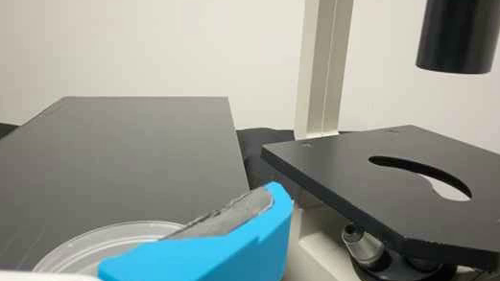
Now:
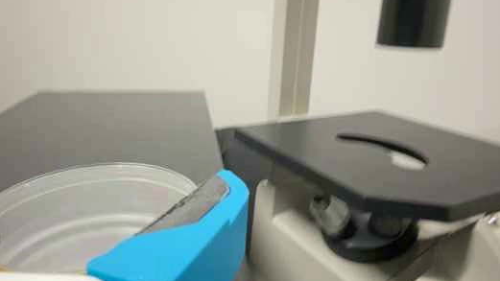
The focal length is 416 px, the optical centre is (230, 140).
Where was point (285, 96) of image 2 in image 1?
[314, 111]
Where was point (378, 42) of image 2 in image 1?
[419, 64]
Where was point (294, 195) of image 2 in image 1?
[323, 219]
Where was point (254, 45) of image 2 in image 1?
[281, 47]
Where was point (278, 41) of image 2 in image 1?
[308, 54]
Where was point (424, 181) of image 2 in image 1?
[469, 218]
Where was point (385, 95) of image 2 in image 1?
[416, 100]
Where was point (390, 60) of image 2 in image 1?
hidden
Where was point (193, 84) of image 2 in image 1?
[217, 87]
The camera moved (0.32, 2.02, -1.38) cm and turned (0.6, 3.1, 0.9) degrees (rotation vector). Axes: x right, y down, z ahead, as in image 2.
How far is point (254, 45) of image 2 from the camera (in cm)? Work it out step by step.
Same point in image 1: (281, 47)
Lens distortion: small
Corrected for the turn = (281, 47) rotated by (-0.6, -3.1, -0.9) degrees = (257, 51)
Parallax in y = 51 − 45 = 6 px, too small to triangulate
Depth ≈ 102.1 cm
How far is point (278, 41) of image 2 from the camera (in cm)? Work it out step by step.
Same point in image 1: (308, 54)
Lens distortion: small
Corrected for the turn = (308, 54) rotated by (-0.6, -3.1, -0.9) degrees = (283, 58)
Parallax in y = 58 − 41 = 17 px
Pixels from centre = 58 − 140 = -82 px
Depth = (focal length × move down − pixels from centre × move ahead) / parallax = (416 × 2.02 − (-82) × (-1.38)) / 17 = (840.32 − 113.16) / 17 = 727.16 / 17 = 42.8 cm
